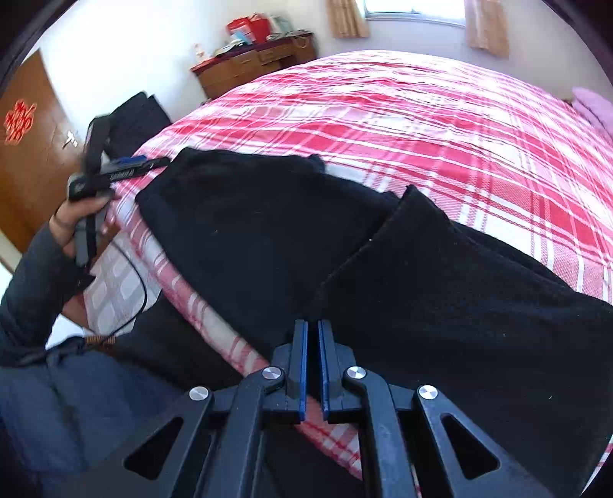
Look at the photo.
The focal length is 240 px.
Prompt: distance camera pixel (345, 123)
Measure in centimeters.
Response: ~29.0 cm

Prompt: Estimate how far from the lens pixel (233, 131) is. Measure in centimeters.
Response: ~35.8 cm

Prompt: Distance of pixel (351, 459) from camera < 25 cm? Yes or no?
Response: yes

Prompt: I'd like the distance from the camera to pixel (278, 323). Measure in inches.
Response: ~5.9 in

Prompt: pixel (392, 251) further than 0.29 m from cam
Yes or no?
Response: no

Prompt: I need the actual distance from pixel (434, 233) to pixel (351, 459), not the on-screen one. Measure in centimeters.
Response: ~14.7 cm

